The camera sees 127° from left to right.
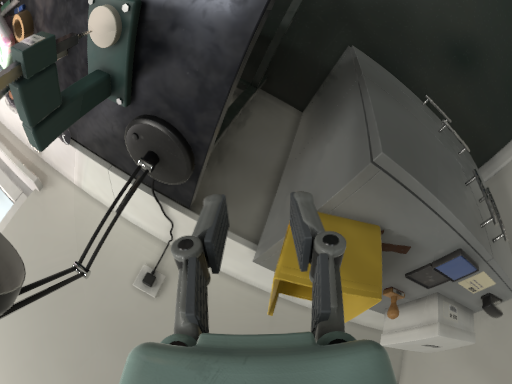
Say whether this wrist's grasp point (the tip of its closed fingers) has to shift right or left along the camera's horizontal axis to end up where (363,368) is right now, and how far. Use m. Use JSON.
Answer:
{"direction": "right", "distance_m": 0.023}

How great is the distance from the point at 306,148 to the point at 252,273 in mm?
412

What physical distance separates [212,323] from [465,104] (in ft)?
4.570

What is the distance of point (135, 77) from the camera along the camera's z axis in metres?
0.324

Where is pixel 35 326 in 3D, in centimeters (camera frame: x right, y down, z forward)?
(-68.9, 42.0, 39.7)

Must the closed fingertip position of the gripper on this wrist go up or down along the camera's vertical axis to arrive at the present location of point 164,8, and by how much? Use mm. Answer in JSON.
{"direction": "up", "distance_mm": 265}

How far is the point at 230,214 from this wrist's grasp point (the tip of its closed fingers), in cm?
49.2

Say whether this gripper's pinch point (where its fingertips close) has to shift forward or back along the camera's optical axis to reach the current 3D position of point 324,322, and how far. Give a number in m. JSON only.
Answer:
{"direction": "back", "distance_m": 0.064}

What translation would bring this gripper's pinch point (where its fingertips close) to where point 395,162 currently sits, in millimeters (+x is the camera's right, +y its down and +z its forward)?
(170, -54, 113)

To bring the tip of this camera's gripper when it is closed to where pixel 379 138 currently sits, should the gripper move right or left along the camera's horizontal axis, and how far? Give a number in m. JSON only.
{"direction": "right", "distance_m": 0.158}

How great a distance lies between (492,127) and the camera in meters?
0.697

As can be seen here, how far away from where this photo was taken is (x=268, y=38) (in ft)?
2.800

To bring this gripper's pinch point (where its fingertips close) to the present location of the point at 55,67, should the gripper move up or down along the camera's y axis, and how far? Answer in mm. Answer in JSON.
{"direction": "up", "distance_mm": 175}

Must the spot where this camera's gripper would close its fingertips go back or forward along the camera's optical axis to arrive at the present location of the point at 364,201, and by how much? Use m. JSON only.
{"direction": "forward", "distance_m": 0.172}

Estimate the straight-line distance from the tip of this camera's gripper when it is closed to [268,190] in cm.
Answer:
58.5

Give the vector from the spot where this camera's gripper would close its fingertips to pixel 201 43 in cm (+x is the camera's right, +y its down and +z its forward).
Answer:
(-7.4, -21.5, 12.3)

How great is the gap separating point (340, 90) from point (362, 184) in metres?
0.401

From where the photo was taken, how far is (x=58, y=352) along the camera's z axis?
39.5 centimetres

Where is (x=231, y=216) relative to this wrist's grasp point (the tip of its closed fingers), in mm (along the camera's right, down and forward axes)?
(-67, 48, 483)

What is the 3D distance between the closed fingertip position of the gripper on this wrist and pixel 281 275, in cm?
17.2
